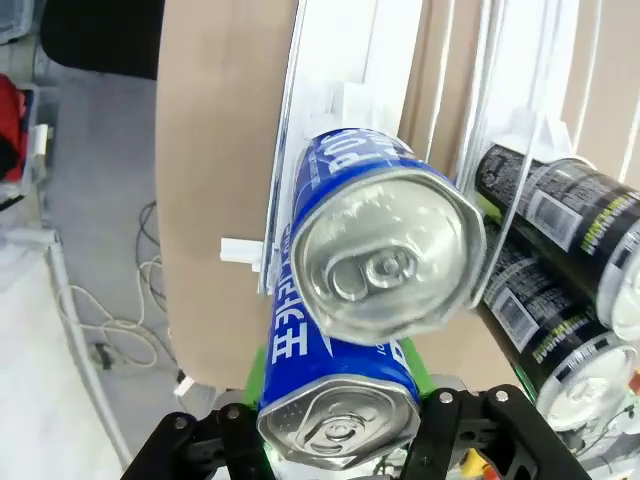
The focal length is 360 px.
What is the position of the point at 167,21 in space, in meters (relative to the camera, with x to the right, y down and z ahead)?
(-0.095, -0.141, 0.168)

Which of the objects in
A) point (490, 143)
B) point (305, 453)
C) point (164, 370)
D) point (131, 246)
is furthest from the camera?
point (164, 370)

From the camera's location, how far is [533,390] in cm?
14.1

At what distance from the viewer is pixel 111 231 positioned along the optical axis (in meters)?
1.165

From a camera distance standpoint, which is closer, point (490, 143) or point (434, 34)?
point (434, 34)

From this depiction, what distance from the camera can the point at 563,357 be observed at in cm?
12.7

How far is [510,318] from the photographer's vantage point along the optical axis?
0.166 metres

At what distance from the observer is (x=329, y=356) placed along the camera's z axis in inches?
4.01

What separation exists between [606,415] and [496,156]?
87.2 cm

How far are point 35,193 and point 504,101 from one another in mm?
1519

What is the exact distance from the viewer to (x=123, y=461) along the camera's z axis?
1.731 meters

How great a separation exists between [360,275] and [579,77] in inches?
9.62

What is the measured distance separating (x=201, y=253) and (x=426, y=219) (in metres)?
0.192

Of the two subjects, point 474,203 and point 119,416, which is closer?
point 474,203

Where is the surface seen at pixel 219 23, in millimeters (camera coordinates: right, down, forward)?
(-63, -137, 173)

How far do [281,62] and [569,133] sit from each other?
0.680 ft

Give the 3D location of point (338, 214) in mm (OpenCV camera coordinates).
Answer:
(3, -10, 85)

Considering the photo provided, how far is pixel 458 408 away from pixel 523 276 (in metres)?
0.107

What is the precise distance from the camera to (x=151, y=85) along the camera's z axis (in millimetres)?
967

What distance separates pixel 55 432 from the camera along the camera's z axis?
3.739 ft

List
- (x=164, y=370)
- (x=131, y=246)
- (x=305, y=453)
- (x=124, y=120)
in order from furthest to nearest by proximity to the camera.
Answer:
1. (x=164, y=370)
2. (x=131, y=246)
3. (x=124, y=120)
4. (x=305, y=453)

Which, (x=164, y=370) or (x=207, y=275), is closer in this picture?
(x=207, y=275)

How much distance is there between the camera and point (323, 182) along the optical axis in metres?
0.092
